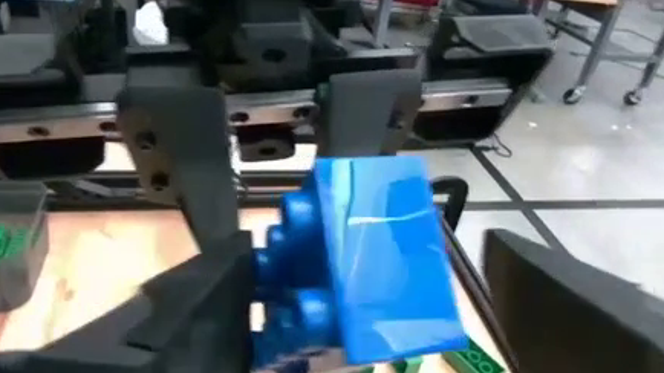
How far are you from the blue block at (355, 292)? Measure from the fingertips.
Approx. 32 mm

